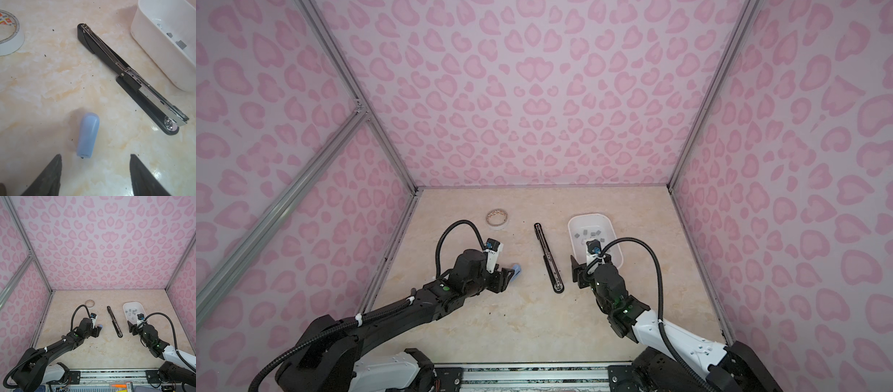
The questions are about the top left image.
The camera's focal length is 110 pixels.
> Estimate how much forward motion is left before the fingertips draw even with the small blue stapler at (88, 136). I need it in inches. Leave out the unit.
2
